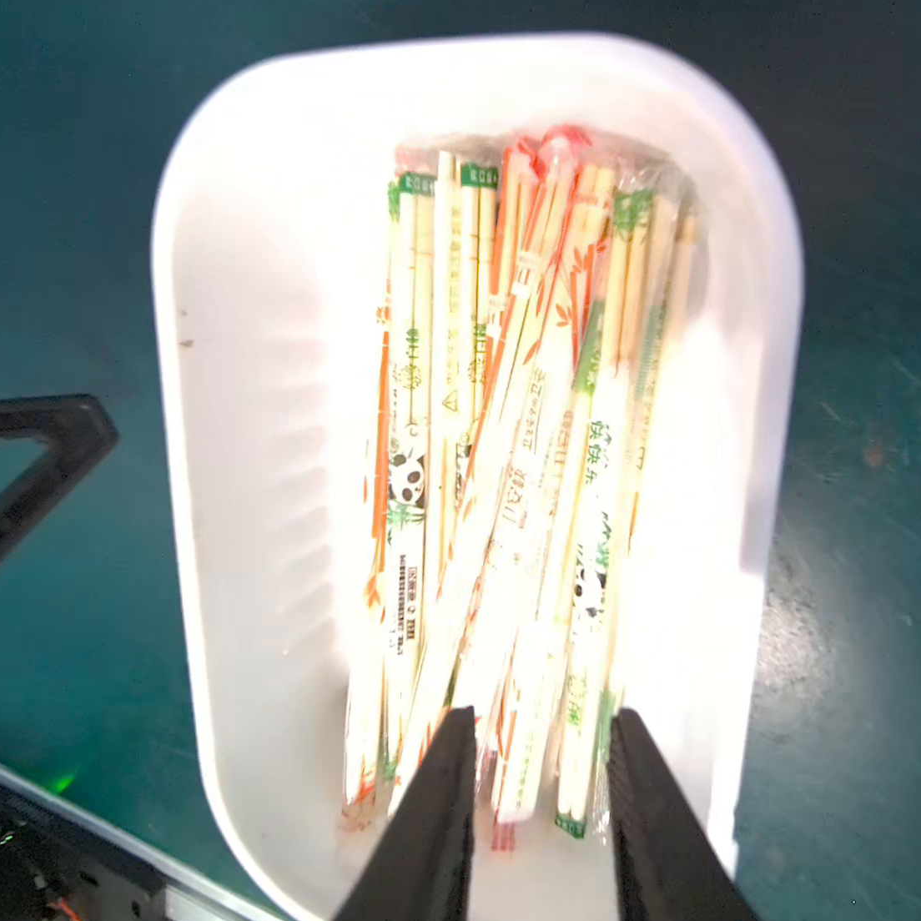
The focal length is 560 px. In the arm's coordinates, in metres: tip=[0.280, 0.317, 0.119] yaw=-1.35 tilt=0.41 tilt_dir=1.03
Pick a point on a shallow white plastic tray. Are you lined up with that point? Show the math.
Shallow white plastic tray: pixel (270, 227)
Going straight down, the gripper lands at: (614, 560)
Offset right in the picture ≈ -0.105 m
Offset up in the picture ≈ 0.094 m
Picture right, in the arm's axes = (cos(yaw), sin(yaw)) = (cos(-1.35), sin(-1.35)) = (0.219, -0.976)
Picture up, in the arm's axes = (-sin(yaw), cos(yaw)) = (0.976, 0.219)
Move = offset right × picture right + offset up × picture up = -0.105 × (0.219, -0.976) + 0.094 × (0.976, 0.219) = (0.069, 0.123) m
Goal = tip + move = (0.280, 0.317) + (0.069, 0.123) = (0.349, 0.440) m
Length of the move = √(0.069² + 0.123²) = 0.141 m
Lined up (within 0.02 m)? 0.141 ≥ 0.02, so no
